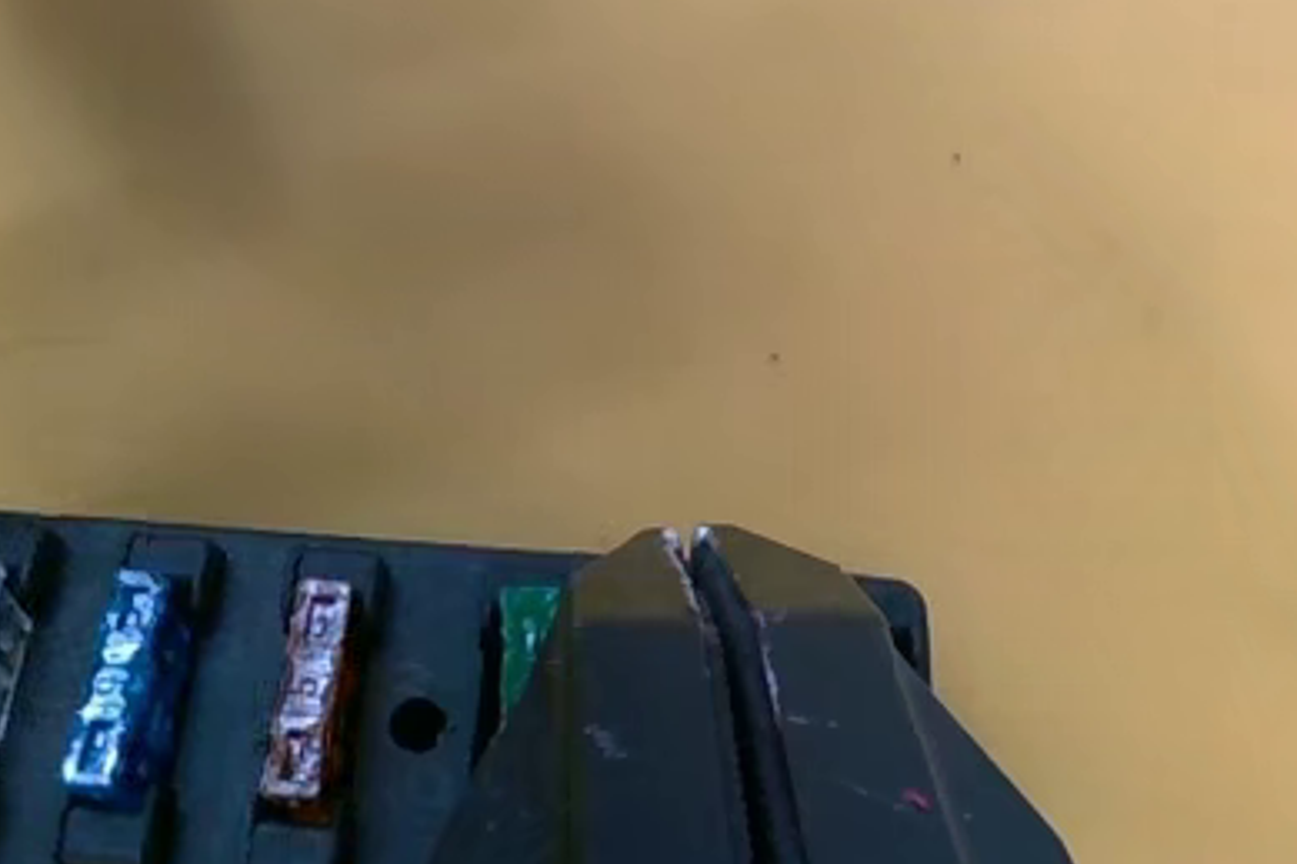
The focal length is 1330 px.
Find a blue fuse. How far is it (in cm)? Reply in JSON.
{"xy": [118, 752], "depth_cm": 11.1}
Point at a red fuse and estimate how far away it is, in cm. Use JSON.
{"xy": [301, 768], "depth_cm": 11.2}
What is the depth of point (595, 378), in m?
0.155
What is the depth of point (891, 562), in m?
0.146
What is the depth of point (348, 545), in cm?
12.7
